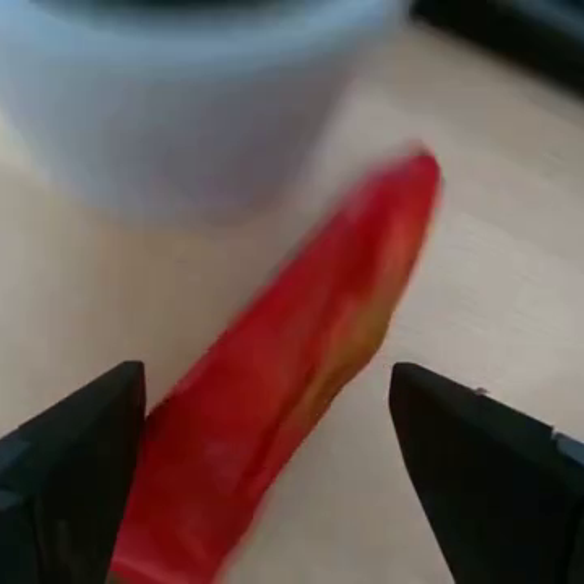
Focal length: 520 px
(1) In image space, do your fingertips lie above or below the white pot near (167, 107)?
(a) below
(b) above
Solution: (a) below
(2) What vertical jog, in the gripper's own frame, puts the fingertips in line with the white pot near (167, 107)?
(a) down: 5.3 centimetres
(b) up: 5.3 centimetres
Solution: (b) up: 5.3 centimetres
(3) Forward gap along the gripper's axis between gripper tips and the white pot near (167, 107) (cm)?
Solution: 1.4 centimetres
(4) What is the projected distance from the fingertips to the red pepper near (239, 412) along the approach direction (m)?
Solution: 0.006 metres
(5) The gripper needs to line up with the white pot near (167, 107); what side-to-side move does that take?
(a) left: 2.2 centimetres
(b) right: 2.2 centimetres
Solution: (a) left: 2.2 centimetres
